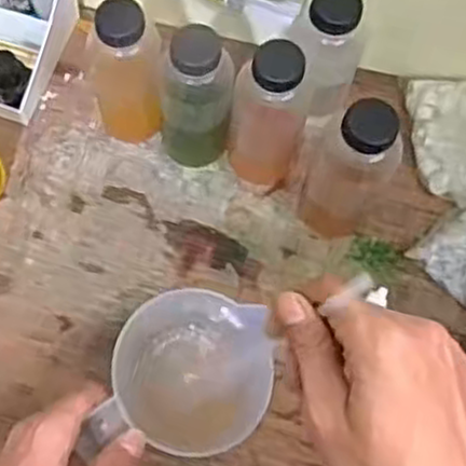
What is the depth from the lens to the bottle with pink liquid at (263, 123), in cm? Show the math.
Edge pixels: (277, 38), (260, 187)
Physical span across the view ~ 12.9 cm
Span in the image = sqrt((277 - 260)**2 + (187 - 38)**2) = 150 px
Focal length ~ 800 px
Depth = focal length * physical span / span in the image = 800 * 12.9 / 150 = 68.8 cm
